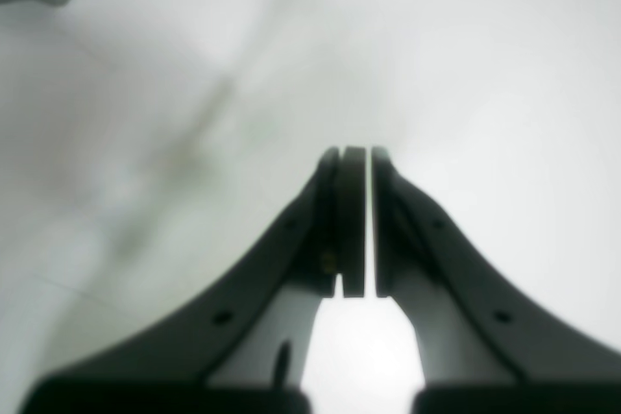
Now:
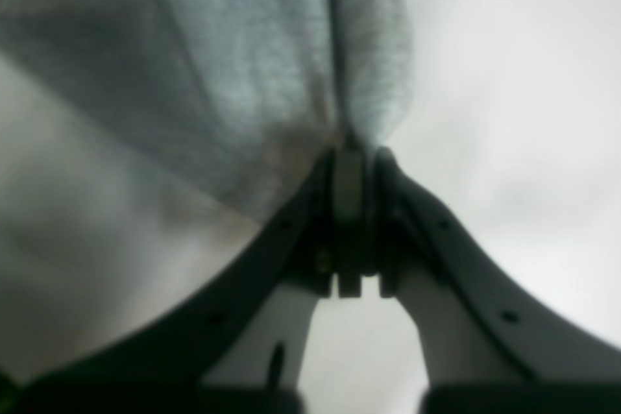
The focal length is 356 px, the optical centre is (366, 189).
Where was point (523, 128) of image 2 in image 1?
[347, 341]
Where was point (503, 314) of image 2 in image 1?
on the gripper
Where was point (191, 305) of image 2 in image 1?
on the gripper
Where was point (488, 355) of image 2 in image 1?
on the gripper
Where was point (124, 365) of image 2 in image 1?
on the gripper
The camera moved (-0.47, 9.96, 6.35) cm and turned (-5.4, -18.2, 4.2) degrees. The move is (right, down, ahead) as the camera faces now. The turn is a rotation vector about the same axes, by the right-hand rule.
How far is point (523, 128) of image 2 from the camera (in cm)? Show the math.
Match in image 1: (347, 341)
Lens distortion: small
Without the rotation = (347, 341) rotated by (5.4, 18.2, -4.2) degrees = (471, 304)
Shift in y = 304 − 128 = 176 px
Pixels from centre = 304 − 189 = 115 px
Depth = (focal length × move down − pixels from centre × move ahead) / shift = (356 × 9.96 − 115 × 6.35) / 176 = (3545.76 − 730.25) / 176 = 2815.51 / 176 = 16.0 cm
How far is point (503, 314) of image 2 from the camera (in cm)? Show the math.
Match in image 1: it moves with the camera, so can't triangulate
Depth ≈ 5.9 cm
